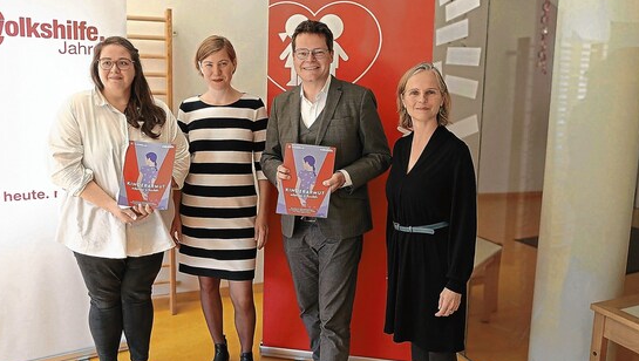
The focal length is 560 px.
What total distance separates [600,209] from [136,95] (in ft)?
7.19

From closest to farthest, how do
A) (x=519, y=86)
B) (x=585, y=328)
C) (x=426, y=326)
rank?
(x=426, y=326) → (x=585, y=328) → (x=519, y=86)

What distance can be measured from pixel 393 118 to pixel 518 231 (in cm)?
108

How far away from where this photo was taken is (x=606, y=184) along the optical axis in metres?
2.58

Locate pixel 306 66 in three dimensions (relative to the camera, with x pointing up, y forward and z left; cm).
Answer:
(49, 242, 6)

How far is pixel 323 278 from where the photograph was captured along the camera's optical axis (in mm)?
2553

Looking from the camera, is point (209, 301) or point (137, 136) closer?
point (137, 136)

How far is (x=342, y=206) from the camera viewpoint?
2491 mm

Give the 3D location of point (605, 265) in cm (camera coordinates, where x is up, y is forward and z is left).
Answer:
(-40, 264, -134)

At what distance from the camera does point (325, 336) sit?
2549 millimetres

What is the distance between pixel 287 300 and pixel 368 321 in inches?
18.6

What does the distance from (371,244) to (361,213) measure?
50cm

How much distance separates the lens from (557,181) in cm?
275

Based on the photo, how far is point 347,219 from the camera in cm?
250

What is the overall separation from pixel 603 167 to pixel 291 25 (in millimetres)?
1662

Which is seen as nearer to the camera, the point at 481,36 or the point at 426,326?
the point at 426,326

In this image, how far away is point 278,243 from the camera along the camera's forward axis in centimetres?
306

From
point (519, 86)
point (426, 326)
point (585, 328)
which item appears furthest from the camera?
point (519, 86)

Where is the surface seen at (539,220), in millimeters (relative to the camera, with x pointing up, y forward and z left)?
(-209, 2904, -1133)

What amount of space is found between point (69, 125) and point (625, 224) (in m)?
2.53

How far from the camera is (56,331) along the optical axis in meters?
3.08

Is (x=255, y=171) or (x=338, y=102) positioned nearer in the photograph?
(x=338, y=102)

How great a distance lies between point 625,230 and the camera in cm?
261
